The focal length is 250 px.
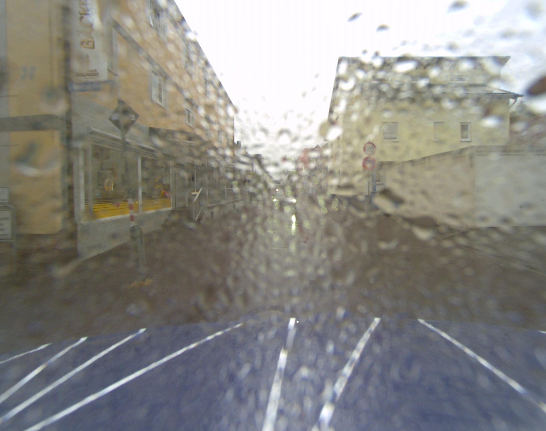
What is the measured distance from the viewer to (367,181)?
1716cm

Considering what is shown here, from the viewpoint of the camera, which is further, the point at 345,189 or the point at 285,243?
the point at 345,189

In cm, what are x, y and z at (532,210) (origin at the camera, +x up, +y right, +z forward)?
(13, 762, 670)

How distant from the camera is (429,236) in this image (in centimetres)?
871

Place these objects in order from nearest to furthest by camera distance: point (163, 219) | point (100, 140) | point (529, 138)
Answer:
point (100, 140), point (163, 219), point (529, 138)

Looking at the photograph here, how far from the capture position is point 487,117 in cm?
1472

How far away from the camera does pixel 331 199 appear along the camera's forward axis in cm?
2442

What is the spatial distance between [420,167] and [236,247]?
7.65 m

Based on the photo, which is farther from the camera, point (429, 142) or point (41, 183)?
point (429, 142)

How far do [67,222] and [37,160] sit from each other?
4.47 feet

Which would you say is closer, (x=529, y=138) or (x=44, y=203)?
(x=44, y=203)

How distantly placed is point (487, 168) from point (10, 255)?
38.6 ft

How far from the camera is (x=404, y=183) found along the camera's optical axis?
1068 centimetres

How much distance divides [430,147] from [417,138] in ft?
3.46

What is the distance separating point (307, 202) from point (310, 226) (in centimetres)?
1652

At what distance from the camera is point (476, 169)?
657cm

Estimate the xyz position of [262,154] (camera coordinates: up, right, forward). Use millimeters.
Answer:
(15158, -2302, 60863)

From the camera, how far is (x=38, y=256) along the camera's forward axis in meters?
5.75

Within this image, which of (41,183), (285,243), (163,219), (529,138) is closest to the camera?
(41,183)

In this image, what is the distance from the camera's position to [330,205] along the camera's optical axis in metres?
21.3

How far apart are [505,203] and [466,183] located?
119 centimetres

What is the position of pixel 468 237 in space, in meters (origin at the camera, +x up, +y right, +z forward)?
(-0.64, 5.64, 6.79)

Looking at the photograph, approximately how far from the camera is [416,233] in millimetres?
10031
